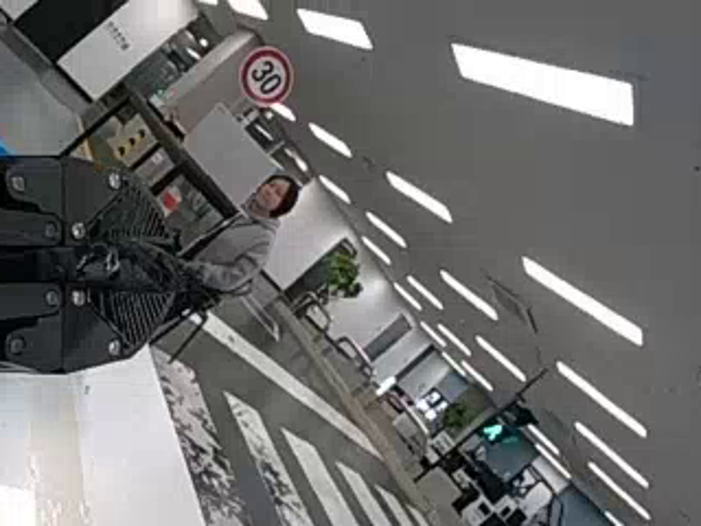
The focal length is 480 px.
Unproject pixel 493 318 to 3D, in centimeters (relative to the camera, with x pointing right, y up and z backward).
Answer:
(201.0, -79.1, -685.8)

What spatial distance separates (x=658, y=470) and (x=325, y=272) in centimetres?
516.0

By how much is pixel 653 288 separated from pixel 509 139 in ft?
4.707

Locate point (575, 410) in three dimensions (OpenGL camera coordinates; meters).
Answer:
(3.275, -2.172, -7.166)

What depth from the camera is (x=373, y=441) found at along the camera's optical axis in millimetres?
6896

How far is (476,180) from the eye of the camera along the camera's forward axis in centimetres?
432.9

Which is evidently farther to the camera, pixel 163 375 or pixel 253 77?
pixel 253 77

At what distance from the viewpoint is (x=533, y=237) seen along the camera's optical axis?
13.937ft

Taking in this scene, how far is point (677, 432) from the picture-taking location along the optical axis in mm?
4802

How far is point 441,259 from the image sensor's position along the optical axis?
6.808m

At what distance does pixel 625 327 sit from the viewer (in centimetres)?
406.1

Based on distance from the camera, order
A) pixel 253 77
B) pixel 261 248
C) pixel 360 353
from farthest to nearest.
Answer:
pixel 360 353, pixel 253 77, pixel 261 248

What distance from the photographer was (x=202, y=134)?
6.156 feet

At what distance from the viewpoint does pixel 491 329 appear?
7.239 m

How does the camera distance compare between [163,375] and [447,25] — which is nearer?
[163,375]

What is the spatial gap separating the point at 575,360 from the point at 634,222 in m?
3.062

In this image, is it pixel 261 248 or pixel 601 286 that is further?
pixel 601 286

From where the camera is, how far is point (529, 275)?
493.2cm

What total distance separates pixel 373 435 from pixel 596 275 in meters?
4.262

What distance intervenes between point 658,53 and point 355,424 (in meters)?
5.861

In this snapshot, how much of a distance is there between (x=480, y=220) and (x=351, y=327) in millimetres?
3643

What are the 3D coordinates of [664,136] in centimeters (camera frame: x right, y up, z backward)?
(153.6, 61.9, -241.5)

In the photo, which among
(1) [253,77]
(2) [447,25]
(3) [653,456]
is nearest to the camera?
(2) [447,25]
